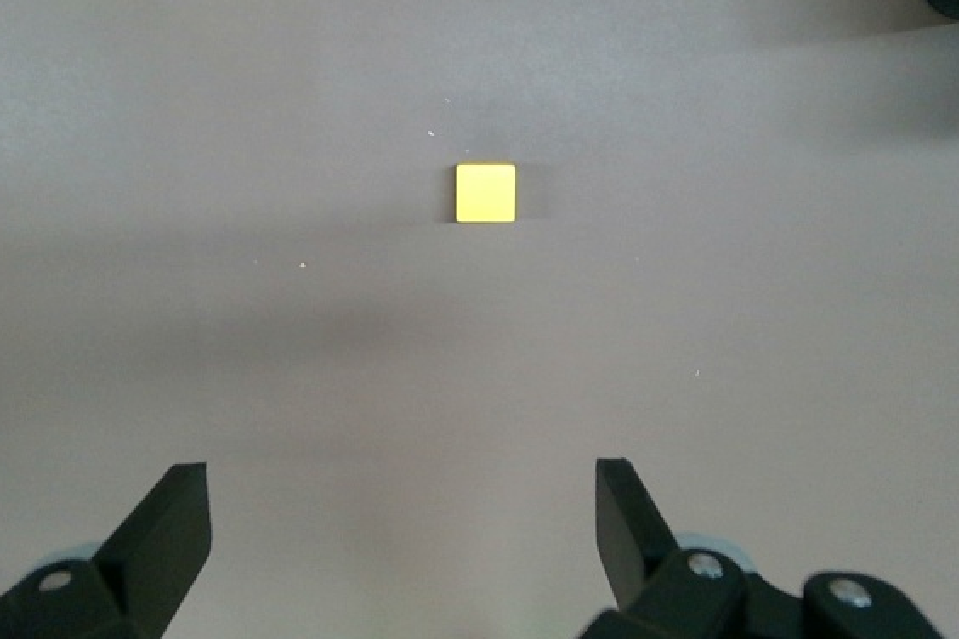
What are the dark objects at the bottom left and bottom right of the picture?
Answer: They are the black fingers of a gripper.
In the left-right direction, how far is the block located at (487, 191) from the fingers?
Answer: Close to 4.9 cm to the right.
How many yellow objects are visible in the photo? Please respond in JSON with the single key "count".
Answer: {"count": 1}
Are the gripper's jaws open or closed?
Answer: The gripper's jaws are open.
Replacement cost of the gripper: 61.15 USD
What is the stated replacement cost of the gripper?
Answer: 61.15 USD
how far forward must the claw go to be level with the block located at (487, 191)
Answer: 40.4 cm more.
